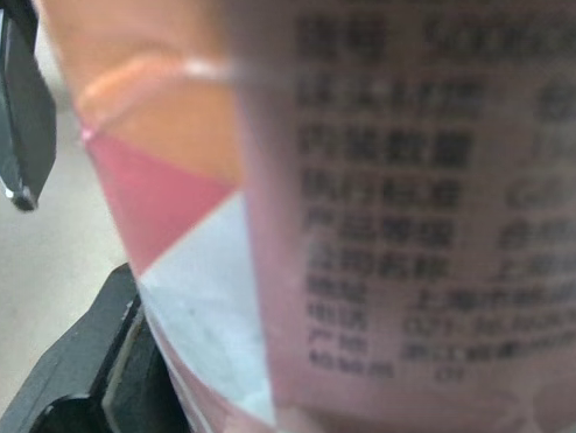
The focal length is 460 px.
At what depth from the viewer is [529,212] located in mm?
37

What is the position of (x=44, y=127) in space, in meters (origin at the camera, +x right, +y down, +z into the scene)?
(-0.068, -0.025, 0.129)

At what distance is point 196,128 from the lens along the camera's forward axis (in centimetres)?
4.0

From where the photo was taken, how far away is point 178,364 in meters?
0.060

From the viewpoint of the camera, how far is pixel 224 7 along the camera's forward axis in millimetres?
35

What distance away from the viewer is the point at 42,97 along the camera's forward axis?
0.134 meters

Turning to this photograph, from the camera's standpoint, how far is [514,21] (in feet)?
0.103

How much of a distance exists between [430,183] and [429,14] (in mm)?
13

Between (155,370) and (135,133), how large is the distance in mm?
35

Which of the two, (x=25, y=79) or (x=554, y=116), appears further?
(x=25, y=79)

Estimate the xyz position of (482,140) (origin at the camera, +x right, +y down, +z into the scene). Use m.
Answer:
(0.016, -0.006, 0.036)

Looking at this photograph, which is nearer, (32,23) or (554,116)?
(554,116)

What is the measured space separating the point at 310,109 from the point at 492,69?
0.56 inches

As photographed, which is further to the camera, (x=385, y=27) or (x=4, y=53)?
(x=4, y=53)

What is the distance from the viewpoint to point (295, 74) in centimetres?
3.6

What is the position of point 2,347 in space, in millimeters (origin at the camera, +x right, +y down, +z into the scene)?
(-63, 29, 104)

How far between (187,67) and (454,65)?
0.022m

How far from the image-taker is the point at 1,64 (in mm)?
118

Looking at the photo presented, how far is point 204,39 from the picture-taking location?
3.7cm

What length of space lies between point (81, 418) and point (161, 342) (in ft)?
0.042
